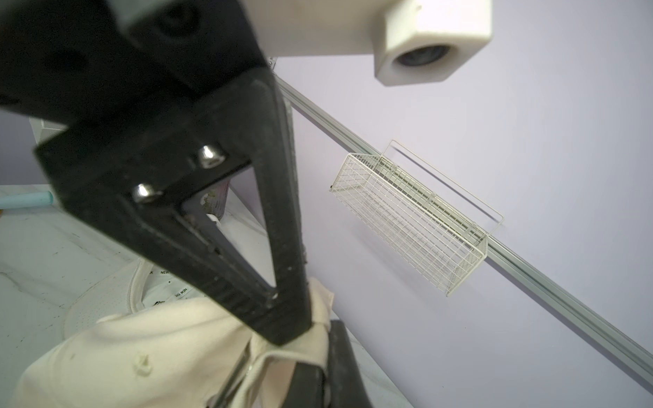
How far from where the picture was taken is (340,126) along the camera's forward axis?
0.620 metres

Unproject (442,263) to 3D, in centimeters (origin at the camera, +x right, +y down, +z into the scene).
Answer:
(24.8, 11.8, 50.9)

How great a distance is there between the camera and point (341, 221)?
2.140 ft

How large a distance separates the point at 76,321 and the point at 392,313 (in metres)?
0.606

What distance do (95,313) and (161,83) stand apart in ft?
1.676

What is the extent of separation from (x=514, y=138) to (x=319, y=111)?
445 millimetres

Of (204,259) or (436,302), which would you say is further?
(436,302)

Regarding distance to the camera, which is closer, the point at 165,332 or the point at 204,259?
the point at 204,259

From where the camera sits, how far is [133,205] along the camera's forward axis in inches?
2.57

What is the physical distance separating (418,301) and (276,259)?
1.850ft

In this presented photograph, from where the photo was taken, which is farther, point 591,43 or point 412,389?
point 412,389

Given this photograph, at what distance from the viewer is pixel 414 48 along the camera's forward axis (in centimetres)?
5.9

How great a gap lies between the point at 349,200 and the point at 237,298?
542mm

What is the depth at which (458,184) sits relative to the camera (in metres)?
0.474

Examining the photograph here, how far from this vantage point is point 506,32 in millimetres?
422

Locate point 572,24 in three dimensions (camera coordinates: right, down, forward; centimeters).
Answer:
(39.4, -26.8, 37.7)

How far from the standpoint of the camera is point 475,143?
1.507ft

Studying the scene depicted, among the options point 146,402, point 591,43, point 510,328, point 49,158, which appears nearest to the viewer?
point 49,158

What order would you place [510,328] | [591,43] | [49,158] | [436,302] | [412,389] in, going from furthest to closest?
[412,389], [436,302], [510,328], [591,43], [49,158]

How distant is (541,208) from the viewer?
0.415 meters

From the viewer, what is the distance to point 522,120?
41.9cm

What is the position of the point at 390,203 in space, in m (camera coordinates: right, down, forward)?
(0.151, -0.001, 0.560)
